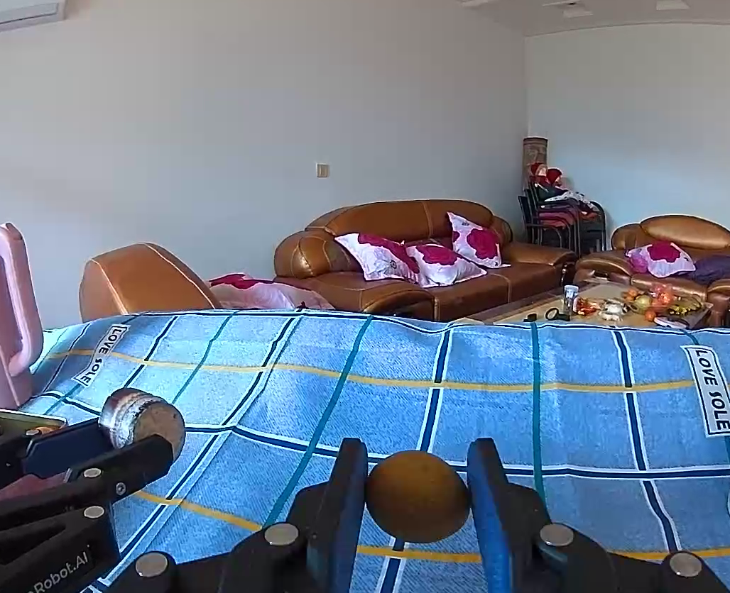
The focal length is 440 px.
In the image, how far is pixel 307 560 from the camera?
0.07 metres

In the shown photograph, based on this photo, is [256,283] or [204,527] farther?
[256,283]

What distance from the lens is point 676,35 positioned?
2739 millimetres

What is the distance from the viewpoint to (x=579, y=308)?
1618 mm

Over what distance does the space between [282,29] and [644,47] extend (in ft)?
10.63

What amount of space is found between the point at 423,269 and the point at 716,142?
2967mm

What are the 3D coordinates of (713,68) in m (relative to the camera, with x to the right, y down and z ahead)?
(2.984, -2.178, 2.559)

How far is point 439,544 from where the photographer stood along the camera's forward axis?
0.20m

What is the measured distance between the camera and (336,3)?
8.667 feet

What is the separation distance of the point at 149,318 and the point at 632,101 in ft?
14.17

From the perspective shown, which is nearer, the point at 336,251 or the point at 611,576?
the point at 611,576

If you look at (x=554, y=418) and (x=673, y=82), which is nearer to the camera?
(x=554, y=418)

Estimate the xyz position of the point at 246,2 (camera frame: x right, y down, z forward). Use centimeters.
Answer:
(-80.4, -189.2, 226.3)

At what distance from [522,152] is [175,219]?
11.176ft

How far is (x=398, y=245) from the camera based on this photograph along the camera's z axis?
2.55m

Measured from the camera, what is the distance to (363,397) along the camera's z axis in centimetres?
33.9

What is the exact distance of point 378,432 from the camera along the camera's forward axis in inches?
12.07

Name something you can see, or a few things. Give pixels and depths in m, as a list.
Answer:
- round brownish-yellow fruit (417,505): 0.103 m
